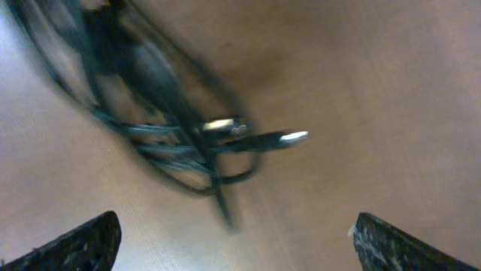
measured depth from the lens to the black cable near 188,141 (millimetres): 214
